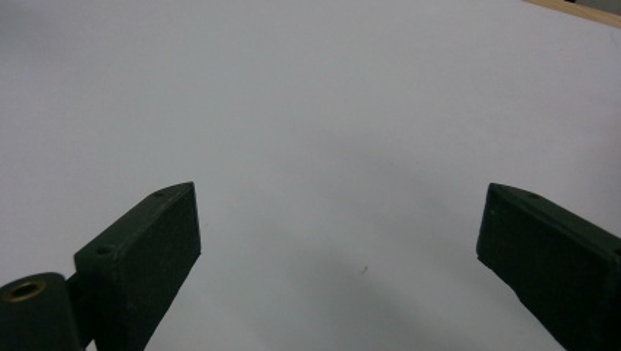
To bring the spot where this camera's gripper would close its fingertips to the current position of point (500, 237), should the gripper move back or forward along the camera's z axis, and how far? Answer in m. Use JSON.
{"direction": "back", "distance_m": 0.027}

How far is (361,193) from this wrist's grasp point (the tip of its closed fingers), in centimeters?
5.8

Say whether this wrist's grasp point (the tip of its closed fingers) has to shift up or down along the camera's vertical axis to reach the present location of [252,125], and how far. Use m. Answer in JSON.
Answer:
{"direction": "up", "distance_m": 0.037}

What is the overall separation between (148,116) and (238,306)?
13.3 cm

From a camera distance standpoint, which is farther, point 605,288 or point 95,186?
point 95,186

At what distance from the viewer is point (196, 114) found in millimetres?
199

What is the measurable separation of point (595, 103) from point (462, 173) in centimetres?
13.2

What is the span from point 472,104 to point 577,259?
173 millimetres

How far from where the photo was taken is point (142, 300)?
67mm

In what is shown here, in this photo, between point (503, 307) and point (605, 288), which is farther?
point (503, 307)

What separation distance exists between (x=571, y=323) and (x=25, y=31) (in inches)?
14.35

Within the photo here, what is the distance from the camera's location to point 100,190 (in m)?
0.162

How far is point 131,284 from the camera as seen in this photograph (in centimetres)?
6.3

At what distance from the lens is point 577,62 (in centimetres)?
25.2

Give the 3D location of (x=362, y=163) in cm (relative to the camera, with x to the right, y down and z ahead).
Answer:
(3.0, -0.7, 18.0)

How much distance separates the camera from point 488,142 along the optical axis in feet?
0.637

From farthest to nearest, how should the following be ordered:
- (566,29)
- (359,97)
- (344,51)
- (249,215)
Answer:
(566,29)
(344,51)
(359,97)
(249,215)

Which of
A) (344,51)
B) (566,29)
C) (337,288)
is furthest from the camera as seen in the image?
(566,29)

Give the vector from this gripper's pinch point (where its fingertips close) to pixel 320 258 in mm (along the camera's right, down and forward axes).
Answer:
(-4, 31, 31)

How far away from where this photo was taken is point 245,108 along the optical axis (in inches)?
8.03

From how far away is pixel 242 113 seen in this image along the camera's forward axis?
0.201 meters

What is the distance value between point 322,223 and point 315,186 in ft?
0.074

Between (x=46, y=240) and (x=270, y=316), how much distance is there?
0.110 meters

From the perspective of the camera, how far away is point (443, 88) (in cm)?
22.5

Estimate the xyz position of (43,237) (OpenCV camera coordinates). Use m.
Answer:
(-0.123, 0.029, 0.146)

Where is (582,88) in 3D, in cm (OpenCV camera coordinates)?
(19.9, -6.4, 23.1)
